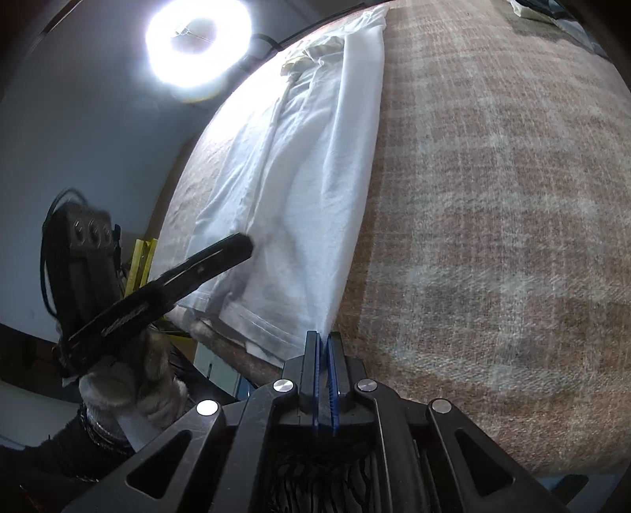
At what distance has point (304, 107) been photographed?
17.9cm

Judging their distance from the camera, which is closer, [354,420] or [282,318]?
[354,420]

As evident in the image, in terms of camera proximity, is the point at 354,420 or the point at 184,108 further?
the point at 184,108

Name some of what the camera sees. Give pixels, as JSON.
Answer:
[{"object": "ring light", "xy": [196, 43]}]

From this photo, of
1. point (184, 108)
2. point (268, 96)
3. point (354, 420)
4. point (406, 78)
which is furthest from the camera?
point (184, 108)

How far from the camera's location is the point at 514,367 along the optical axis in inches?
2.46

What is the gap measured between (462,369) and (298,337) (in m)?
0.083

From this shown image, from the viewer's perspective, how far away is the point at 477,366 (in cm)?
7.4

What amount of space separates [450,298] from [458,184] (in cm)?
5.3

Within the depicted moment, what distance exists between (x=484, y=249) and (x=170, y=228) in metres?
0.492

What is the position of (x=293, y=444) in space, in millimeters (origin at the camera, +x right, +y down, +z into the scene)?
(-8, 58, 69)

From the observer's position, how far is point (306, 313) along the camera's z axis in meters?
0.127

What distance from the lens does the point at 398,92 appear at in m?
0.131

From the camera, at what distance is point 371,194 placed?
4.98 inches

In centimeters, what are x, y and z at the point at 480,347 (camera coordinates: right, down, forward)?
(6.3, 2.8, 7.5)

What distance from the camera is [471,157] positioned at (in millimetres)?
92

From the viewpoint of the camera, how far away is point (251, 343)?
156 mm

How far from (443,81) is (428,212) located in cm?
11.0
